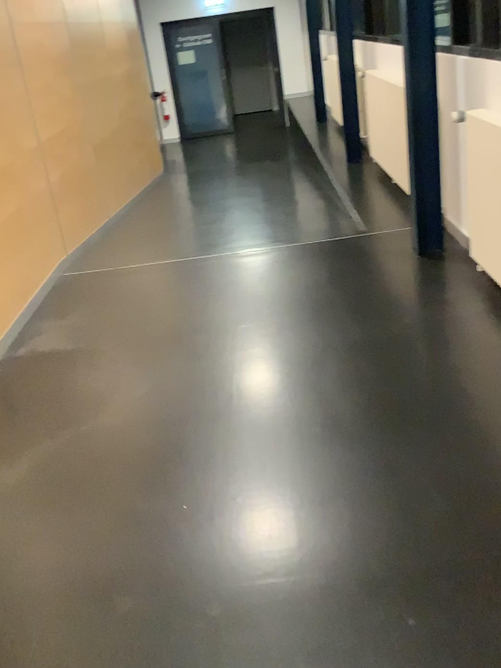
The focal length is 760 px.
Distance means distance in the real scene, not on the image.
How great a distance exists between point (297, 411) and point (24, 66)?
3.29m

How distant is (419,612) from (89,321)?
268cm

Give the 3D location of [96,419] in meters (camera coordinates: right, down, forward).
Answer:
(-0.61, 0.34, 3.06)

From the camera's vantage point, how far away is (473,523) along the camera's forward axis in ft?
7.03

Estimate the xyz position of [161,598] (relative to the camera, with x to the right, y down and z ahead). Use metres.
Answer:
(-0.24, 0.70, 2.05)

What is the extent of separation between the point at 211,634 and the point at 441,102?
3315mm

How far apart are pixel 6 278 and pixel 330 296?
5.68 feet

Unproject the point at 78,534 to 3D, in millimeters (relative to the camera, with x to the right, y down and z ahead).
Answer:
(-529, 614, 2375)

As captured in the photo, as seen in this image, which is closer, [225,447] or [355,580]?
[355,580]

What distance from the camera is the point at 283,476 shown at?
250cm

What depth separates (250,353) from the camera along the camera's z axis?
3419 mm

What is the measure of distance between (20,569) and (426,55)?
10.3ft

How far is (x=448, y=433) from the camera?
102 inches

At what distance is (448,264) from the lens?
422cm

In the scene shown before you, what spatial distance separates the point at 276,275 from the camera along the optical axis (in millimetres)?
4398

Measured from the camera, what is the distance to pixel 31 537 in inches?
93.9

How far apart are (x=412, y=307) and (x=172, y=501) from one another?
1732 millimetres

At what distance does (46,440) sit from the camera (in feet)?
9.70

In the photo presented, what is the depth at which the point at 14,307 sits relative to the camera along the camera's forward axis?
4.19 m
